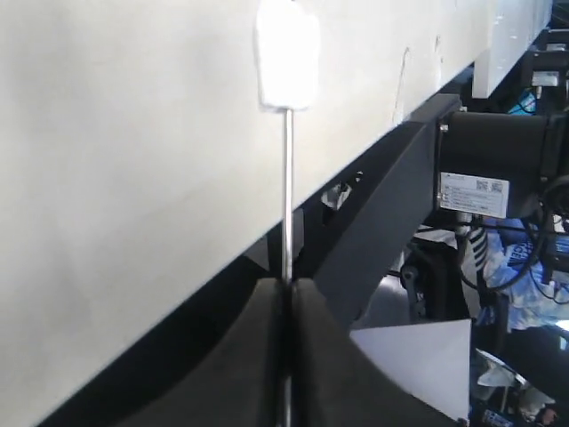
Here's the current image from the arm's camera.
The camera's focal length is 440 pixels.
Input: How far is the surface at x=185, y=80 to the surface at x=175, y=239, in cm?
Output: 6.2 cm.
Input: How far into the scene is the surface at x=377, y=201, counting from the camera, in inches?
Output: 15.1 in.
